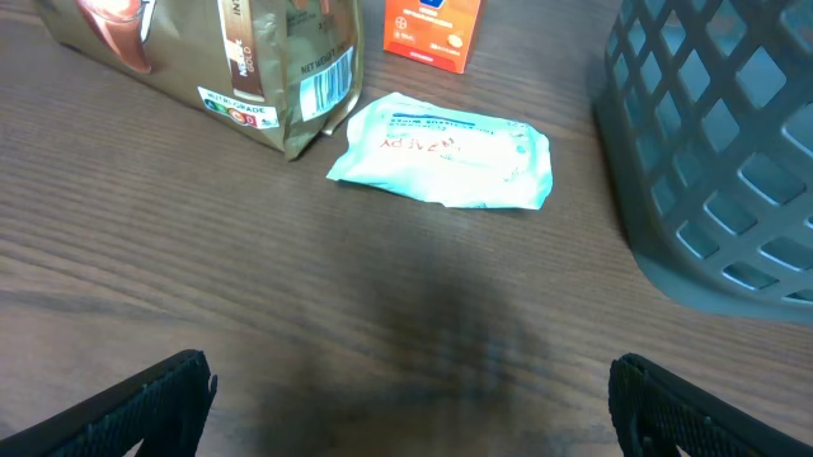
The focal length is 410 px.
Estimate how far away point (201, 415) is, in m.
0.093
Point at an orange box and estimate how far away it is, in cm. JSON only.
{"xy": [430, 26], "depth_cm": 30.1}
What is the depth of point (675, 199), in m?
0.196
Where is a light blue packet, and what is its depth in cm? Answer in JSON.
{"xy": [459, 159], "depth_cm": 23.4}
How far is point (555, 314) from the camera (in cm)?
21.8
